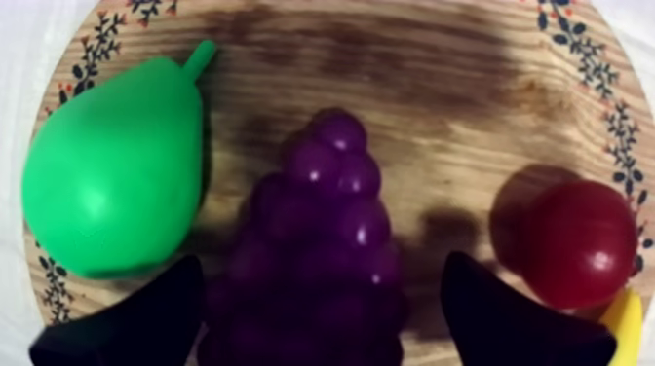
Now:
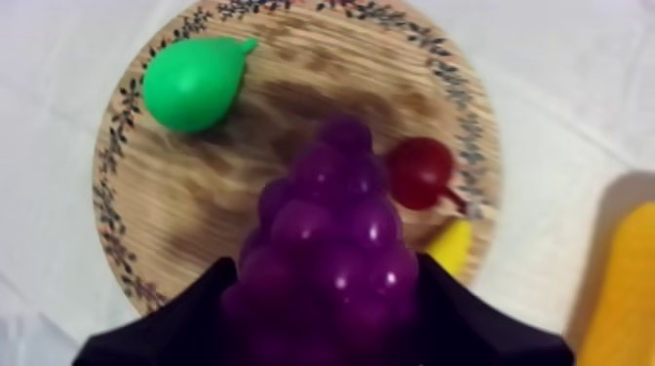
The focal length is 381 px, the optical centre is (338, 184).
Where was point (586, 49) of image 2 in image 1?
out of view
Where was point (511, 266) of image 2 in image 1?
out of view
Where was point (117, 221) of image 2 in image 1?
out of view
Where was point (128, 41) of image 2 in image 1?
[21, 104]
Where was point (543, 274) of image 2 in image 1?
out of view
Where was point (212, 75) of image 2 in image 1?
[133, 172]
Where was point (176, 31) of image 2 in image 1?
[77, 69]
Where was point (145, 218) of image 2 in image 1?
out of view
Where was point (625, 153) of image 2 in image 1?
out of view
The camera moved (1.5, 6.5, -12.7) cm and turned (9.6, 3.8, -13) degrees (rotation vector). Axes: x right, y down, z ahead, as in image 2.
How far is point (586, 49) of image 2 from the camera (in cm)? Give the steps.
Match in image 1: out of view, so can't triangulate
Depth by eye ≈ 28.2 cm
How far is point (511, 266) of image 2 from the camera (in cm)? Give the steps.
Match in image 1: out of view, so can't triangulate
Depth by eye ≈ 26.7 cm
